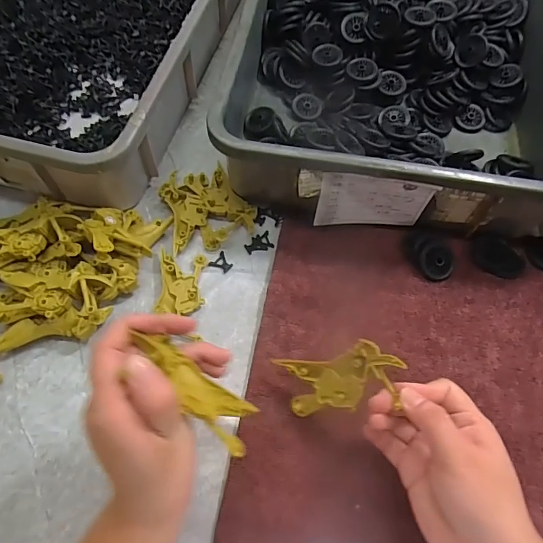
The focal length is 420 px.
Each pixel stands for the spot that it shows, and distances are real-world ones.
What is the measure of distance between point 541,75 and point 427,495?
0.469 m

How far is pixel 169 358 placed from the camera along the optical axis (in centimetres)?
26.6

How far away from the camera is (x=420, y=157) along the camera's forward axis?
455 millimetres

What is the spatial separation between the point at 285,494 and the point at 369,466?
0.232 feet

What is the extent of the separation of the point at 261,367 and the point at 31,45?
495 millimetres

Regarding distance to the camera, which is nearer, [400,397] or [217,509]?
[400,397]

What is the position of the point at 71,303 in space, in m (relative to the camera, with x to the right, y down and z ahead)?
(-0.178, 0.028, 0.376)

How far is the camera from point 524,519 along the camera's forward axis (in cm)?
26.1

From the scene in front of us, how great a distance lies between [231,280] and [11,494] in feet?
0.830

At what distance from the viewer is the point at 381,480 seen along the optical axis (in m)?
0.334

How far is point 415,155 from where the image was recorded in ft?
1.469

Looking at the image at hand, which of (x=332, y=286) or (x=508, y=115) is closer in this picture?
(x=332, y=286)

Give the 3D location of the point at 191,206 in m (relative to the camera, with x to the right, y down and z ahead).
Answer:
(-0.086, -0.070, 0.453)

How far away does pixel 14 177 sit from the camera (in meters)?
0.438

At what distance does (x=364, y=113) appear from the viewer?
1.666ft

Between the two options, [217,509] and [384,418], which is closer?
[384,418]

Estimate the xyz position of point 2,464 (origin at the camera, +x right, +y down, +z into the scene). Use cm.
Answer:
(-22.0, 15.7, 34.5)

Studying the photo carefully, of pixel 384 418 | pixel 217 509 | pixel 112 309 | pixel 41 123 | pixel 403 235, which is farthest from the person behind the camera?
pixel 41 123

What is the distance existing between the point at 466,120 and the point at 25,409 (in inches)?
22.39

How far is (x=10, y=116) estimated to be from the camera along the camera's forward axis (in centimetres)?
48.4

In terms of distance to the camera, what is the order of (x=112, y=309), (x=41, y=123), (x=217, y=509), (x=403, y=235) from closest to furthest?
(x=217, y=509) < (x=112, y=309) < (x=403, y=235) < (x=41, y=123)

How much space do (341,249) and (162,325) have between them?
0.739 feet

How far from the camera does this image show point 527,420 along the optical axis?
0.364 metres
